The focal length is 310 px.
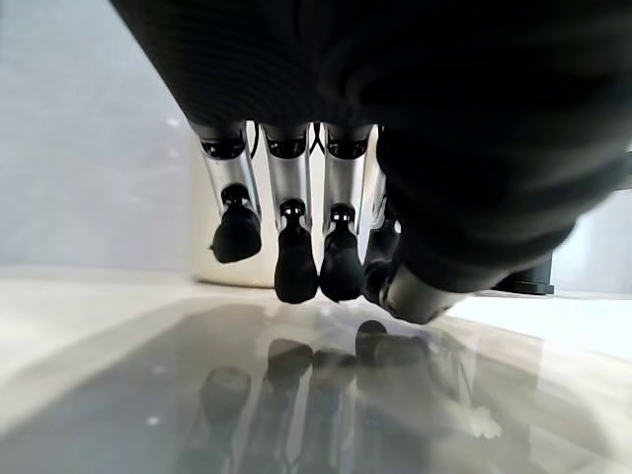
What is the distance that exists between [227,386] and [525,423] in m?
0.089

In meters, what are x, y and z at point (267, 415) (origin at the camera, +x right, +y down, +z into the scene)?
(-0.013, 0.039, 0.075)

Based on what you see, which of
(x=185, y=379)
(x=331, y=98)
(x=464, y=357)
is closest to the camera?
(x=331, y=98)

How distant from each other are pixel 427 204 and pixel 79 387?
0.321 feet

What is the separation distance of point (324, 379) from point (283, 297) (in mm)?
43

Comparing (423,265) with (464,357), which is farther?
(464,357)

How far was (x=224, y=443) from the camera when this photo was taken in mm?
66

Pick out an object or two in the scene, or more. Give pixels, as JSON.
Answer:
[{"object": "pale cup", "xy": [205, 232]}, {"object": "countertop", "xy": [148, 336]}]

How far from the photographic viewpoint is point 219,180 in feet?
0.432

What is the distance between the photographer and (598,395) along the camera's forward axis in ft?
0.347

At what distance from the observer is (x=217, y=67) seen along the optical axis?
0.058 meters

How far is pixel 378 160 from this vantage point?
6.9cm

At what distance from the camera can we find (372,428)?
0.258 feet

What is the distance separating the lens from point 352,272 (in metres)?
0.125

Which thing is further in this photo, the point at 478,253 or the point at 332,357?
the point at 332,357

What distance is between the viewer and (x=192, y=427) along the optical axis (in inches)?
2.70

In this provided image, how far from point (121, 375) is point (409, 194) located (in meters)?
0.093

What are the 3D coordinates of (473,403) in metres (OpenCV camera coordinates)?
(0.049, 0.048, 0.100)
